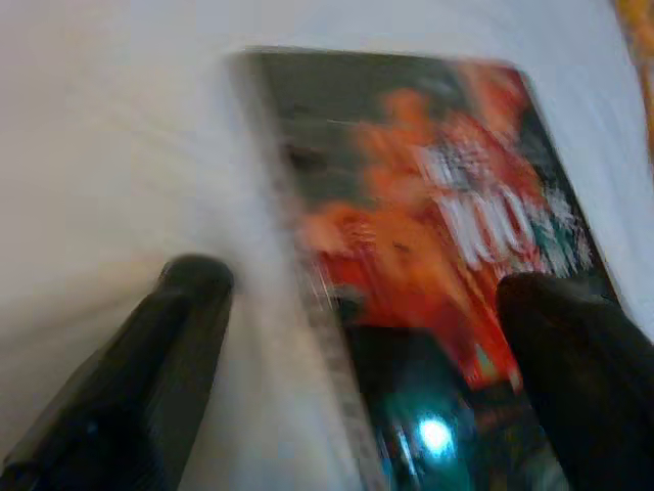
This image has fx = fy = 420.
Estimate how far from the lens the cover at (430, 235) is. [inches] About 5.3 in
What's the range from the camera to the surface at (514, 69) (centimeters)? About 20.9 cm
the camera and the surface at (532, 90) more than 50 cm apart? Nope
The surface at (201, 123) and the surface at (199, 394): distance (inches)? About 2.9 in
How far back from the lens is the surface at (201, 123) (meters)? About 0.116 m
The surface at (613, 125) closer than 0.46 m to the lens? Yep
